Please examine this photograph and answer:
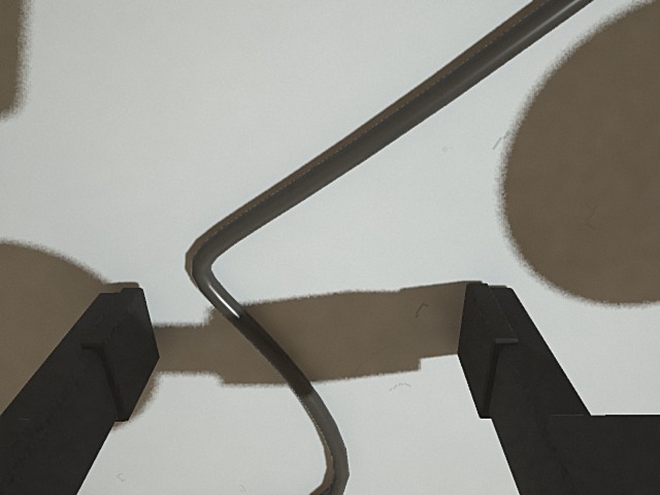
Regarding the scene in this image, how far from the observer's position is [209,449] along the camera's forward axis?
16.6 cm

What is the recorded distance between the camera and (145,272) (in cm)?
13.3

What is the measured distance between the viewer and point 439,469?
0.167 meters

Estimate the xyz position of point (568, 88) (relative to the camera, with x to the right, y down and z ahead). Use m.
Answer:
(0.055, -0.036, 0.107)

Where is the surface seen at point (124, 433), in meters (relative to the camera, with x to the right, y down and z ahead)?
(-0.072, 0.065, 0.164)

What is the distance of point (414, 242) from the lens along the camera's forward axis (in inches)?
4.97

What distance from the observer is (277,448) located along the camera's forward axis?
165mm

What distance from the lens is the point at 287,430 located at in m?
0.161

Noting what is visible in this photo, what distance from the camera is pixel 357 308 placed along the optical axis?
137 millimetres

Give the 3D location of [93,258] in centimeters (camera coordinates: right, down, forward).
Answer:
(-6.7, 0.3, 13.2)

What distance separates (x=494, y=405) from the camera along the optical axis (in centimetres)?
11.4

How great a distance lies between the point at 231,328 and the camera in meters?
0.141
